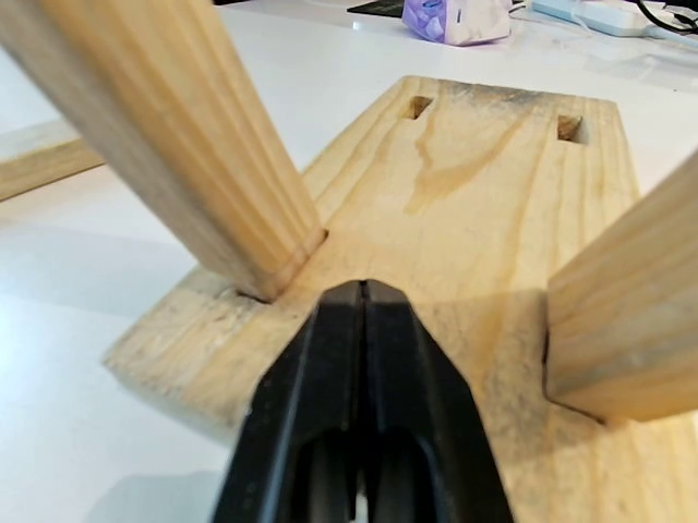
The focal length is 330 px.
Is the distance from the camera to the surface at [472, 266] smaller than the distance from the camera to the seat board at pixel [480, 186]? -> yes
How far from the camera would you say the surface at [662, 408] is? [centimetres] Number only. -> 7.0
Work out how far the seat board at pixel [480, 186] is from the surface at [552, 471]. [centimetres] Number only. -> 10.8
Camera distance of the surface at [12, 495]? [centimetres] Number only. -> 8.1
does the surface at [483, 247] sit closer to the lens than the surface at [374, 120] does -> yes
What's the distance from my viewpoint to the surface at [552, 471]? [centimetres] Number only. -> 7.3
What's the depth of the surface at [493, 150] in this frame? [centimetres] Number only. -> 16.2
what's the real distance the surface at [662, 408] to the surface at [483, 247]
[centimetres] Number only. -> 6.5
